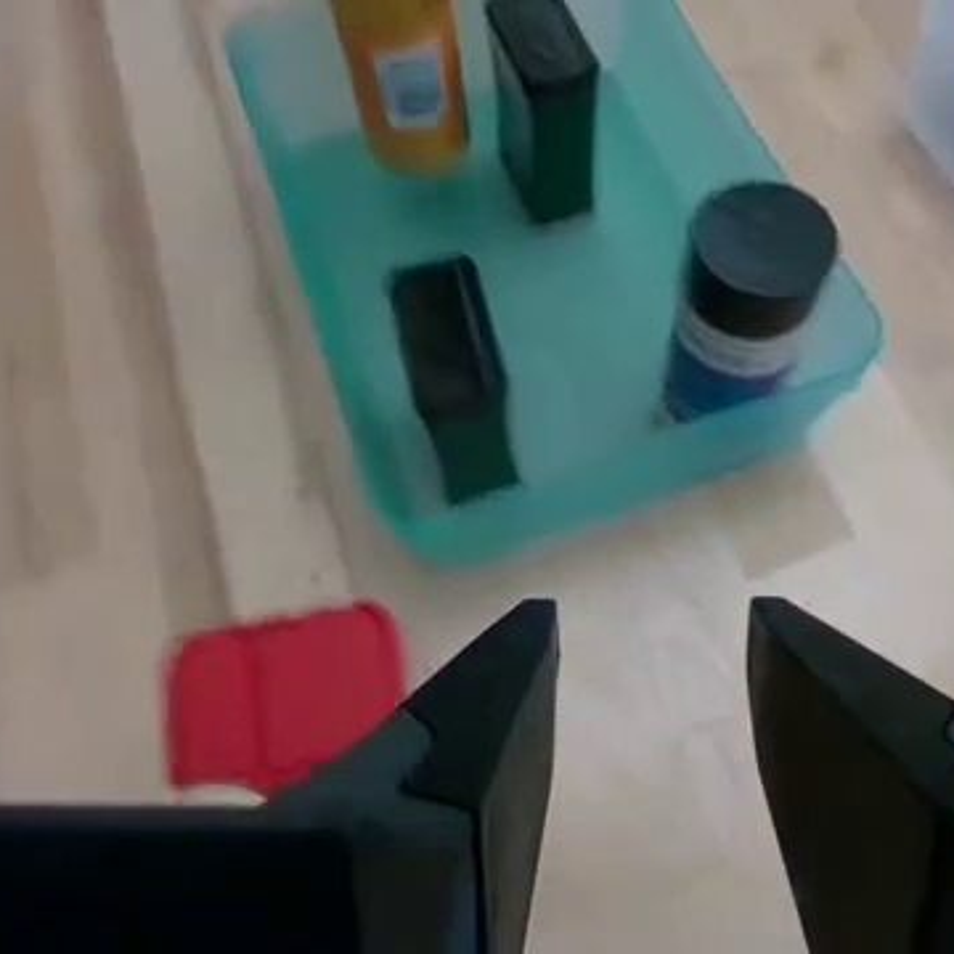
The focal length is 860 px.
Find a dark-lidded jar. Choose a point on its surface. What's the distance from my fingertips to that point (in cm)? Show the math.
Where the fingertips would meet: at (653, 627), depth ≈ 10.9 cm
Dark-lidded jar: at (761, 234), depth ≈ 25.4 cm
Forward = object depth − fingertip depth = 25.4 − 10.9 = 14.5 cm
Right of the fingertips ≈ 4.6 cm
Down from the fingertips ≈ -9.2 cm
Distance = √(forward² + right² + down²) = √(14.5² + 4.6² + (-9.2)²) = 17.8 cm
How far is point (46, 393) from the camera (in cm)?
36.3
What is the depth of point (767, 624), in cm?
9.7
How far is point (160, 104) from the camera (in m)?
0.431
